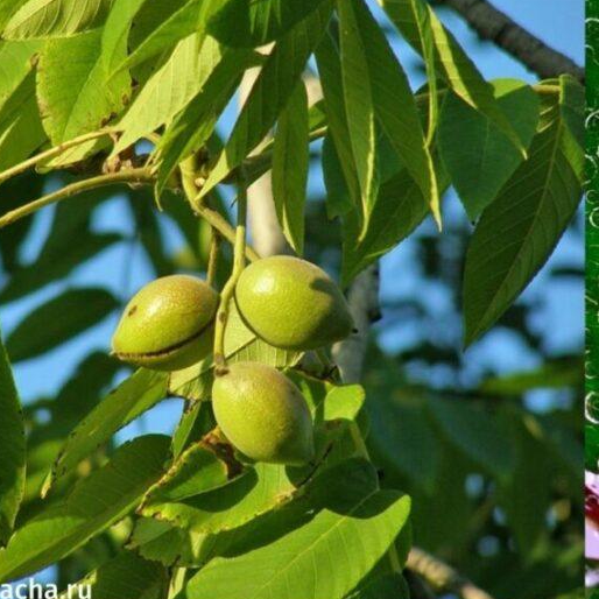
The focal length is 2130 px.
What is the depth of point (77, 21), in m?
0.823
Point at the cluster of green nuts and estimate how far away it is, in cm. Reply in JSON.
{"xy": [242, 386], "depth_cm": 79.5}
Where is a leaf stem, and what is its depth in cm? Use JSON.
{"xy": [51, 198], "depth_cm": 85.2}
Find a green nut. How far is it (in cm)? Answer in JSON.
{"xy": [291, 303], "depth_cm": 79.6}
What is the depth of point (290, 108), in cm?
83.2
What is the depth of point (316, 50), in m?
0.822
